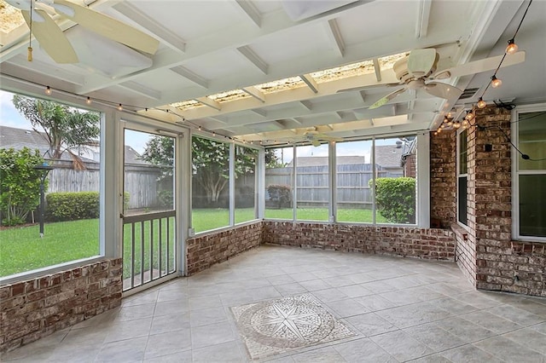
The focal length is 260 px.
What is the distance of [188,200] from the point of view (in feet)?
15.0

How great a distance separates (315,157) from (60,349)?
5.47m

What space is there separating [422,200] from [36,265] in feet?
19.9

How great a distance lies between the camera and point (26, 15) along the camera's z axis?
54.3 inches

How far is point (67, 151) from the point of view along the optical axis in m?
3.00

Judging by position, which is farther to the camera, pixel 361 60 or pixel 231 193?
pixel 231 193

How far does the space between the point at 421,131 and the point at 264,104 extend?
3583 millimetres

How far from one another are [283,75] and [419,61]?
45.6 inches

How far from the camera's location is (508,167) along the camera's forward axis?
3.60 m

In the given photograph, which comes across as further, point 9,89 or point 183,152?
point 183,152

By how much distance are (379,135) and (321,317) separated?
163 inches

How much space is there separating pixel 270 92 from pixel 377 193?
3.59 m

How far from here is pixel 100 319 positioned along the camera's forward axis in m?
2.98

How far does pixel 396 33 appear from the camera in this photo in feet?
6.80

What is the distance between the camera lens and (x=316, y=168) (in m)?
6.47

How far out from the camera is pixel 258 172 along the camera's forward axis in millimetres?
6938

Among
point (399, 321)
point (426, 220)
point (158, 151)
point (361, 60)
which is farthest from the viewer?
point (426, 220)

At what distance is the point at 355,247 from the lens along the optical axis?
587 cm

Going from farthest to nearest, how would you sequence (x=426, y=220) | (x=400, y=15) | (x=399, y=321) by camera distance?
(x=426, y=220)
(x=399, y=321)
(x=400, y=15)

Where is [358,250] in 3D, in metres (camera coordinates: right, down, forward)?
(1.90, 1.54, 5.83)

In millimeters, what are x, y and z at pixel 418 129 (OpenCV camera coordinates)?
(2888, -1042, 5230)

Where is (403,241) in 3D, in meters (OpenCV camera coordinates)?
(2.70, 1.24, 5.44)

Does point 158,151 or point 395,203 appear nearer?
point 158,151
